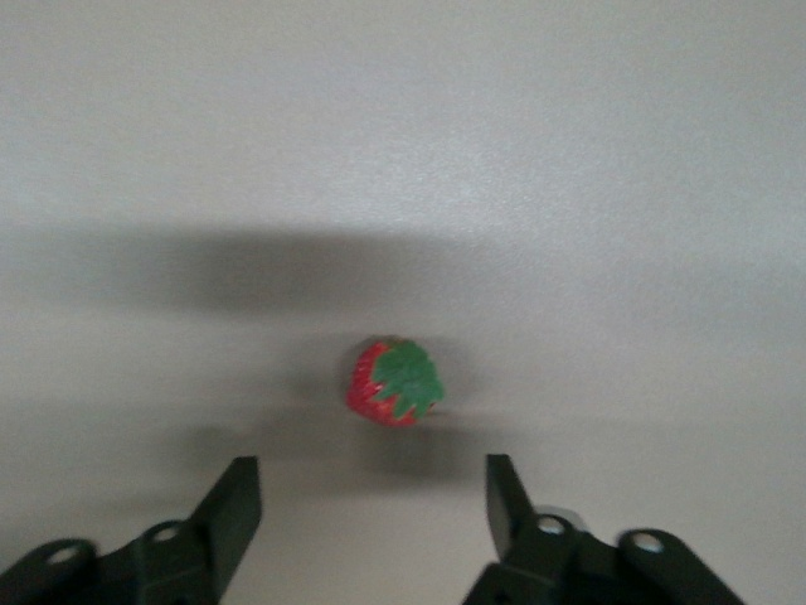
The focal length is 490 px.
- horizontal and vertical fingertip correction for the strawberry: Right 7 mm, up 29 mm
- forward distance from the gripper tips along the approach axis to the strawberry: 12 mm
